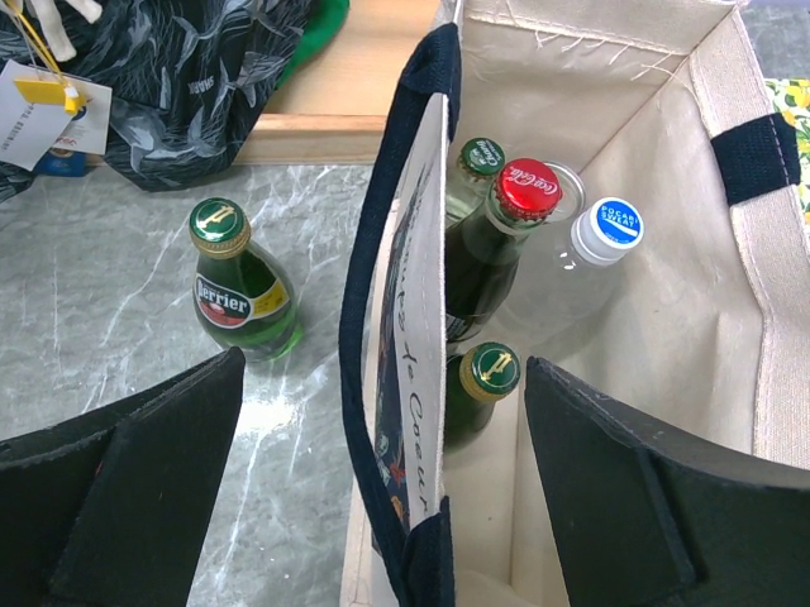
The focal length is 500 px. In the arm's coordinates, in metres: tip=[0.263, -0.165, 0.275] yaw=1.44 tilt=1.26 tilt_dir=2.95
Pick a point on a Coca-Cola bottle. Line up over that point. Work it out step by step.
Coca-Cola bottle: at (485, 243)
Going straight down, the gripper lands at: (331, 448)
Error right in the picture ~ 0.056 m
Error up in the picture ~ 0.076 m
Picture right, in the arm's axes = (cos(yaw), sin(yaw)) = (cos(1.44), sin(1.44)) = (0.130, 0.991)
Picture up, in the arm's axes = (-sin(yaw), cos(yaw)) = (-0.991, 0.130)
Move = error right * picture right + error up * picture up = 0.056 * (0.130, 0.991) + 0.076 * (-0.991, 0.130) = (-0.068, 0.065) m
Target = tip + move = (0.263, -0.165) + (-0.068, 0.065) = (0.195, -0.100) m
Distance to move = sqrt((-0.068)**2 + 0.065**2) = 0.094 m
Lined up before moving (within 0.02 m)? 0.094 >= 0.02, so no
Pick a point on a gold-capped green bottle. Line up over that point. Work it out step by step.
Gold-capped green bottle: at (246, 309)
Going straight down, the gripper lands at: (331, 448)
Error right in the picture ~ -0.061 m
Error up in the picture ~ 0.068 m
Picture right, in the arm's axes = (cos(yaw), sin(yaw)) = (cos(1.44), sin(1.44)) = (0.130, 0.991)
Picture up, in the arm's axes = (-sin(yaw), cos(yaw)) = (-0.991, 0.130)
Move = error right * picture right + error up * picture up = -0.061 * (0.130, 0.991) + 0.068 * (-0.991, 0.130) = (-0.075, -0.052) m
Target = tip + move = (0.263, -0.165) + (-0.075, -0.052) = (0.188, -0.217) m
Distance to move = sqrt((-0.075)**2 + (-0.052)**2) = 0.091 m
Lined up before moving (within 0.02 m)? 0.091 >= 0.02, so no
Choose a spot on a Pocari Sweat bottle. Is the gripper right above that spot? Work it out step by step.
Pocari Sweat bottle: at (566, 281)
Going straight down, the gripper lands at: (331, 448)
Error right in the picture ~ 0.120 m
Error up in the picture ~ 0.080 m
Picture right, in the arm's axes = (cos(yaw), sin(yaw)) = (cos(1.44), sin(1.44)) = (0.130, 0.991)
Picture up, in the arm's axes = (-sin(yaw), cos(yaw)) = (-0.991, 0.130)
Move = error right * picture right + error up * picture up = 0.120 * (0.130, 0.991) + 0.080 * (-0.991, 0.130) = (-0.064, 0.129) m
Target = tip + move = (0.263, -0.165) + (-0.064, 0.129) = (0.199, -0.036) m
Distance to move = sqrt((-0.064)**2 + 0.129**2) = 0.144 m
Lined up (within 0.02 m)? 0.144 >= 0.02, so no
